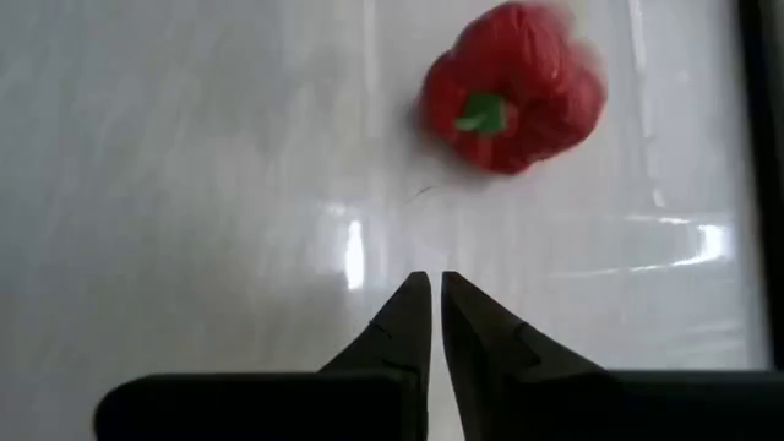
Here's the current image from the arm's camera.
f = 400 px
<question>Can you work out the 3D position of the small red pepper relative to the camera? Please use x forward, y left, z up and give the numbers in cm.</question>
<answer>16.1, -4.8, 5.4</answer>
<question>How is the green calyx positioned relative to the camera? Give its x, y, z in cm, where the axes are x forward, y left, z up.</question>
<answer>17.2, -3.7, 4.5</answer>
